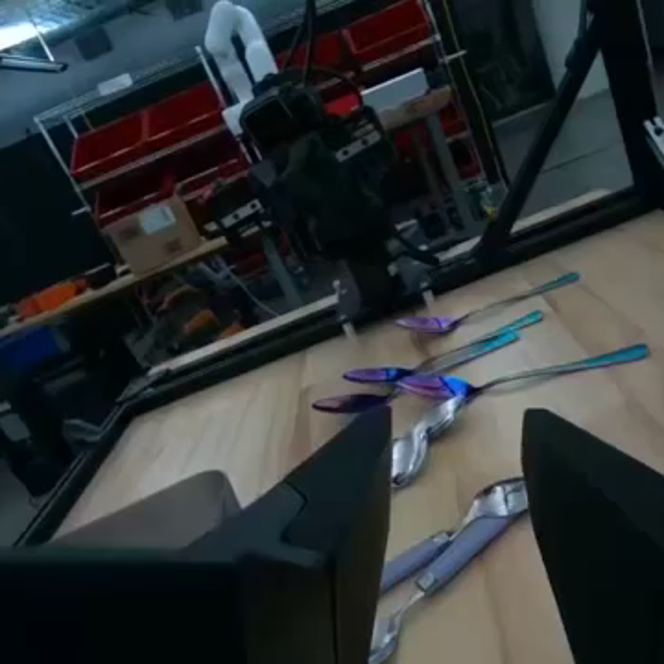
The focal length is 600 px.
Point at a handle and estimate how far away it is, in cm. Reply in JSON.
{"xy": [486, 528], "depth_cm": 35.4}
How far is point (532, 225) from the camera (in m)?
0.79
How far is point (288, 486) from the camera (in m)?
0.07
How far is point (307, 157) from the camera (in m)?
0.53
